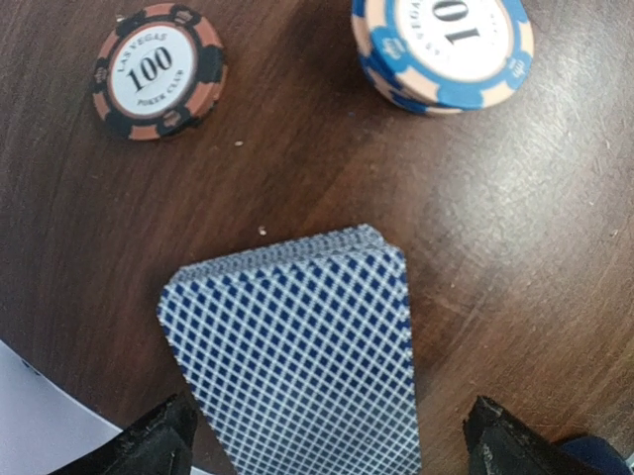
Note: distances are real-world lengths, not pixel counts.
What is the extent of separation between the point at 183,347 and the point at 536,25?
148mm

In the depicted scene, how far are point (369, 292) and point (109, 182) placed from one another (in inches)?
3.38

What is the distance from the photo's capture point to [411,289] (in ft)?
0.33

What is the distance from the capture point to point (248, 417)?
0.284ft

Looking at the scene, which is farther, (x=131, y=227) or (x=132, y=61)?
(x=131, y=227)

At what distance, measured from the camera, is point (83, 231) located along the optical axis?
0.305 feet

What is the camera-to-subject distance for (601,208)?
9.5 centimetres

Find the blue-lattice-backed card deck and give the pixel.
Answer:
[298, 357]

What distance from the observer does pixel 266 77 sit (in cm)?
8.4

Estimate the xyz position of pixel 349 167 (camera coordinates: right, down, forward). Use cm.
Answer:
(0.6, -2.2, 9.1)

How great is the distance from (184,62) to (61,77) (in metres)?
0.06

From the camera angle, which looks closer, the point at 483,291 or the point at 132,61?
the point at 132,61

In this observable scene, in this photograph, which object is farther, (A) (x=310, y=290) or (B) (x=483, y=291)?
(B) (x=483, y=291)

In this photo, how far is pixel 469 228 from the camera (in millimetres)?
96

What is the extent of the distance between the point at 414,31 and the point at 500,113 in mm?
47

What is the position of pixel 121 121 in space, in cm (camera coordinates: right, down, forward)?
(-5.6, -3.5, 7.6)

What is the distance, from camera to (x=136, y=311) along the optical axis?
100mm

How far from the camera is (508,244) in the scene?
9.8 cm
